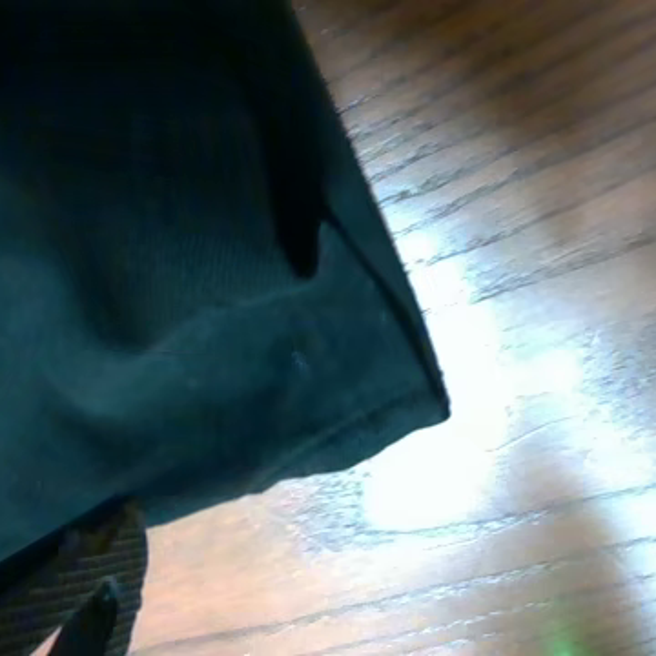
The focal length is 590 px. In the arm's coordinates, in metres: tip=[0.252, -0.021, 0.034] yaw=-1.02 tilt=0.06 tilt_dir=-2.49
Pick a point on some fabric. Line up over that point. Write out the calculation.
Fabric: pixel (126, 327)
Going straight down, the gripper lands at: (402, 380)
Offset right in the picture ~ -0.060 m
Offset up in the picture ~ 0.015 m
Picture right, in the arm's axes = (cos(yaw), sin(yaw)) = (cos(-1.02), sin(-1.02)) = (0.523, -0.852)
Picture up, in the arm's axes = (-sin(yaw), cos(yaw)) = (0.852, 0.523)
Move = offset right * picture right + offset up * picture up = -0.060 * (0.523, -0.852) + 0.015 * (0.852, 0.523) = (-0.019, 0.059) m
Target = tip + move = (0.252, -0.021) + (-0.019, 0.059) = (0.233, 0.038) m
Length of the move = sqrt((-0.019)**2 + 0.059**2) = 0.062 m
Lined up before the move (within 0.02 m)? 0.062 >= 0.02, so no
